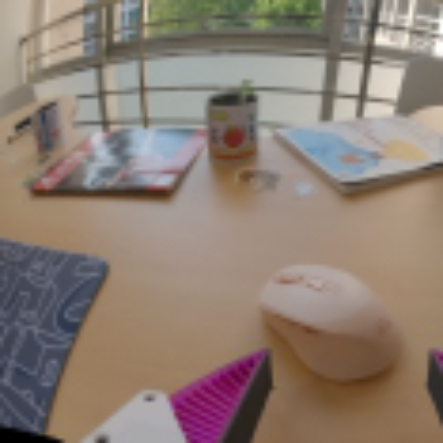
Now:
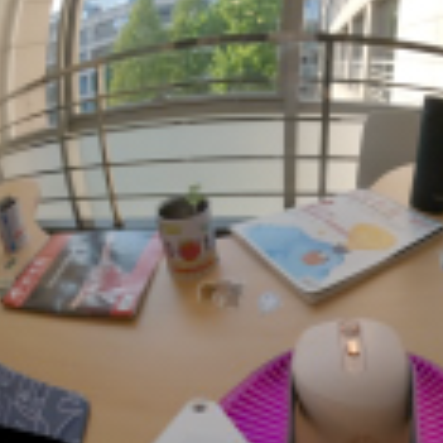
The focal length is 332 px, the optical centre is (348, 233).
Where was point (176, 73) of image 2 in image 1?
[217, 10]
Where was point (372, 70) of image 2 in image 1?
[418, 21]
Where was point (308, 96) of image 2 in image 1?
[352, 38]
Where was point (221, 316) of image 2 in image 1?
[257, 196]
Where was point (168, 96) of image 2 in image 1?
[210, 28]
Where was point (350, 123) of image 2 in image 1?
[391, 67]
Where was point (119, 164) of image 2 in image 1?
[156, 89]
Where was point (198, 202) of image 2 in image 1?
[247, 95]
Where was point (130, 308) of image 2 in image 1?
[168, 184]
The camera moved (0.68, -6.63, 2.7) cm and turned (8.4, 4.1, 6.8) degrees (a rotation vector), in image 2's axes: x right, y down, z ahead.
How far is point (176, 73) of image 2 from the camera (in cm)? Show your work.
In image 1: (217, 10)
Lens distortion: too large to triangulate
Estimated depth ≈ 143.6 cm
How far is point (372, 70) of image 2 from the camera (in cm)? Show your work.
In image 1: (418, 21)
Lens distortion: too large to triangulate
Estimated depth ≈ 161.6 cm
